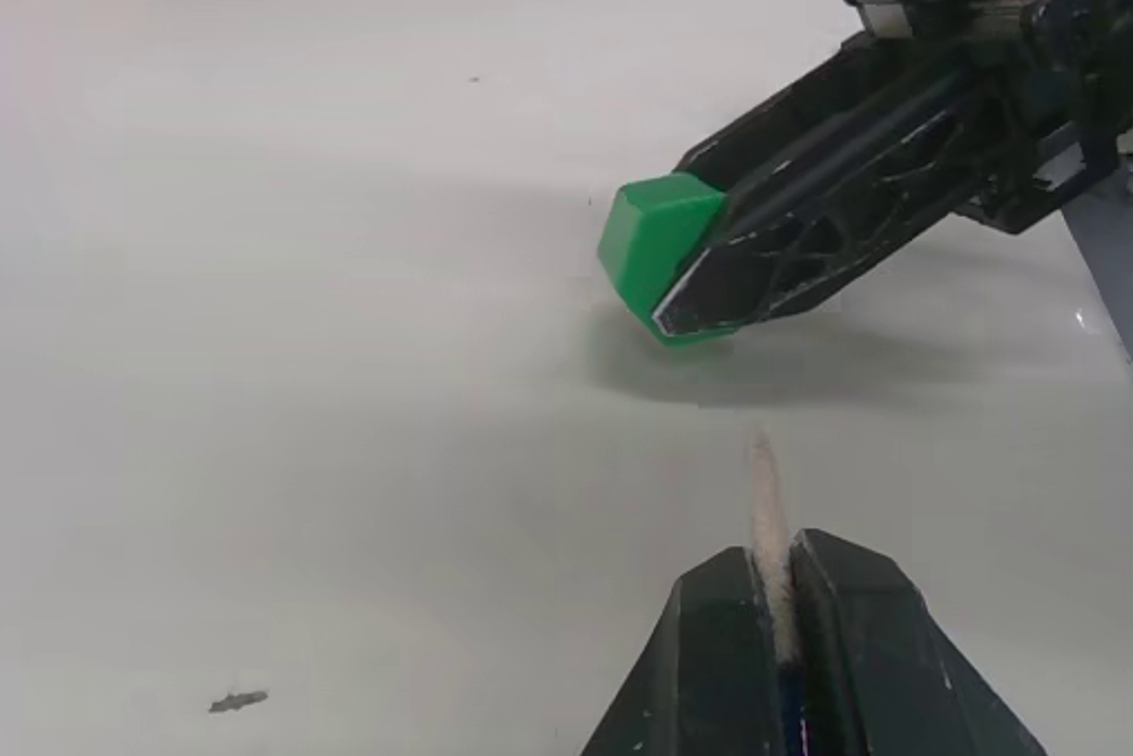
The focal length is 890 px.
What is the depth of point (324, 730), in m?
0.119
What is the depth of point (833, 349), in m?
0.205
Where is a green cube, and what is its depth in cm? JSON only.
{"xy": [656, 235], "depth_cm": 17.3}
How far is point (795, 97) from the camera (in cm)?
19.8
